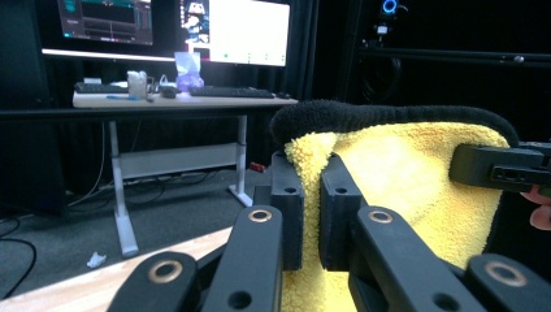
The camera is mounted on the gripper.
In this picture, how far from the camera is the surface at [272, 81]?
7.5 feet.

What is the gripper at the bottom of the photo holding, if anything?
It is pinching a fluffy yellow cloth with a black edge.

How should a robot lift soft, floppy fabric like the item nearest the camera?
Pinch it firmly by an edge or fold and lift it slowly, letting the rest hang.

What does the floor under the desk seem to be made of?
It seems to be covered in dark grey carpet.

